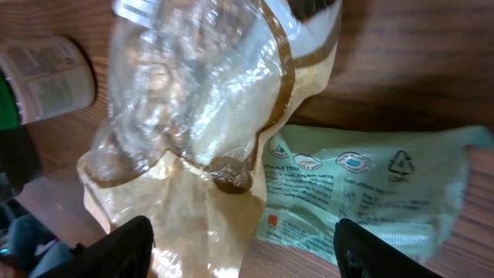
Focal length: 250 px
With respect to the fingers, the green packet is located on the right.
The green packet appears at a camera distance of 4.4 inches.
